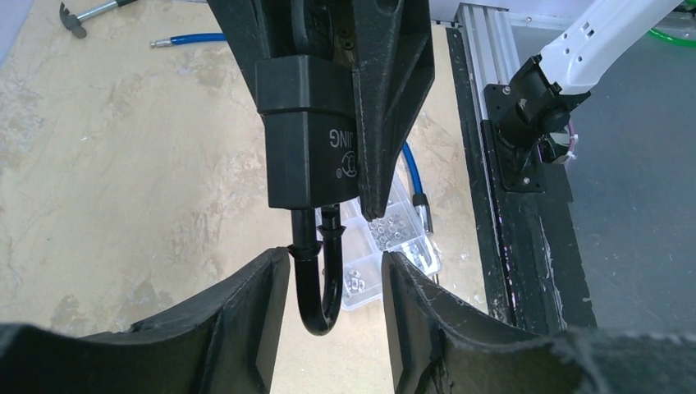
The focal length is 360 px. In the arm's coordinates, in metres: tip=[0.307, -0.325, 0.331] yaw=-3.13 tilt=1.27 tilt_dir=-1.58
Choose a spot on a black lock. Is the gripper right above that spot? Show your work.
Black lock: pixel (305, 107)
Spot straight below the gripper: (335, 257)
Offset right in the image ≈ -0.012 m
Offset up in the image ≈ 0.031 m
Image right, in the arm's axes = (cos(yaw), sin(yaw)) = (cos(-3.13), sin(-3.13)) = (-1.000, -0.012)
Image up, in the arm's axes = (-sin(yaw), cos(yaw)) = (0.012, -1.000)
Move = offset right × image right + offset up × image up = -0.012 × (-1.000, -0.012) + 0.031 × (0.012, -1.000) = (0.012, -0.031) m
Goal = tip + move = (0.307, -0.325) + (0.012, -0.031) = (0.319, -0.356) m
Length of the move = √(0.012² + (-0.031)²) = 0.033 m
Lined up (within 0.02 m)? 0.033 ≥ 0.02, so no
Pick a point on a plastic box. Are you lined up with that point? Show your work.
Plastic box: pixel (395, 233)
Spot straight below the gripper: (335, 257)
Offset right in the image ≈ 0.081 m
Offset up in the image ≈ 0.110 m
Image right, in the arm's axes = (cos(yaw), sin(yaw)) = (cos(-3.13), sin(-3.13)) = (-1.000, -0.012)
Image up, in the arm's axes = (-sin(yaw), cos(yaw)) = (0.012, -1.000)
Move = offset right × image right + offset up × image up = 0.081 × (-1.000, -0.012) + 0.110 × (0.012, -1.000) = (-0.080, -0.111) m
Goal = tip + move = (0.307, -0.325) + (-0.080, -0.111) = (0.227, -0.436) m
Length of the move = √((-0.080)² + (-0.111)²) = 0.137 m
Lined up (within 0.02 m)? 0.137 ≥ 0.02, so no
